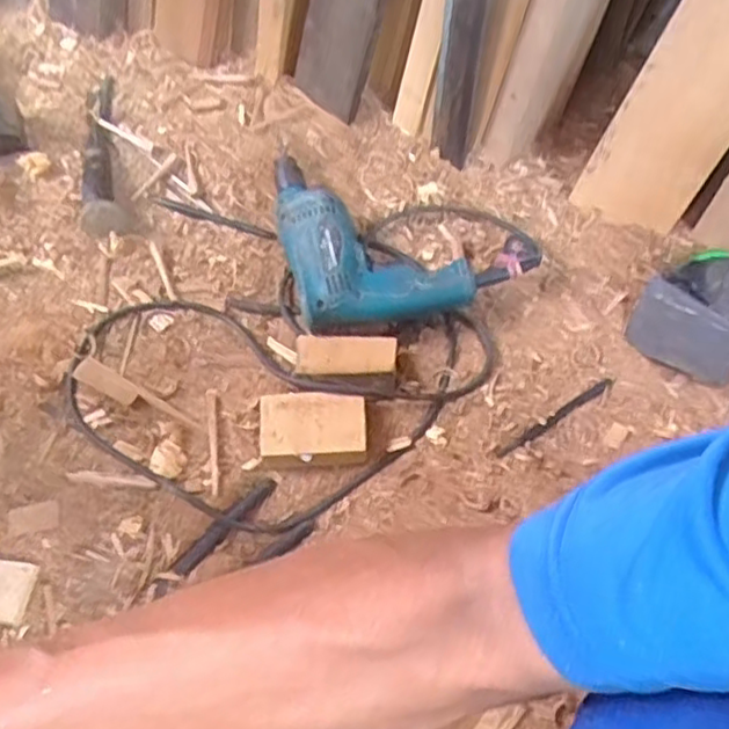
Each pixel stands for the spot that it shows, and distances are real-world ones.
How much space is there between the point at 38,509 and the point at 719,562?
1.984ft

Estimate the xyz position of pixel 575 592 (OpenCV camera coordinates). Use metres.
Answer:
(0.072, 0.078, 0.265)

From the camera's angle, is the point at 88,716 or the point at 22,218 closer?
the point at 88,716

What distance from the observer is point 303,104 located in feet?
2.940

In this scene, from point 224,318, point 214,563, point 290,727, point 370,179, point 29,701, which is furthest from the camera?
point 370,179

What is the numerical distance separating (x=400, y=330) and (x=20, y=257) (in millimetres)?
400

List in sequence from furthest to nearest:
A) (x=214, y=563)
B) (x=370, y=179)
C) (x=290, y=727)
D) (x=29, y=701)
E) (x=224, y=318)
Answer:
(x=370, y=179), (x=224, y=318), (x=214, y=563), (x=290, y=727), (x=29, y=701)

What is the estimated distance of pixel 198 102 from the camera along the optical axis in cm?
89.8

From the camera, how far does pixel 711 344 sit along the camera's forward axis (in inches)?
28.04

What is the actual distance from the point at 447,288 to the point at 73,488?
15.11 inches

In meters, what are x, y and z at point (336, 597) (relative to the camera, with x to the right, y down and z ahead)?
(-0.010, 0.086, 0.290)

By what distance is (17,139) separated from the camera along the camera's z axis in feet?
2.780

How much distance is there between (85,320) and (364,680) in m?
0.590

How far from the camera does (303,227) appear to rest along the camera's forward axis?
76.0 centimetres

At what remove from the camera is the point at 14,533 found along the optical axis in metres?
0.679

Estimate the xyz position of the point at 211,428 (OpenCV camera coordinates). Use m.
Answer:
(-0.142, 0.059, 0.732)

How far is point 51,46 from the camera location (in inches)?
36.65

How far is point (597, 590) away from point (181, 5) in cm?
83.3

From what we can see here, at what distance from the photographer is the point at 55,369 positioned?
0.755 m

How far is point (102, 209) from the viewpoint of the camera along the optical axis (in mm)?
807

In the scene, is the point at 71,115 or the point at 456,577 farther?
the point at 71,115

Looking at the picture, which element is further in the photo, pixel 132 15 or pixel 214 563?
pixel 132 15

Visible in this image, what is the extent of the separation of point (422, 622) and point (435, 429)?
447 mm
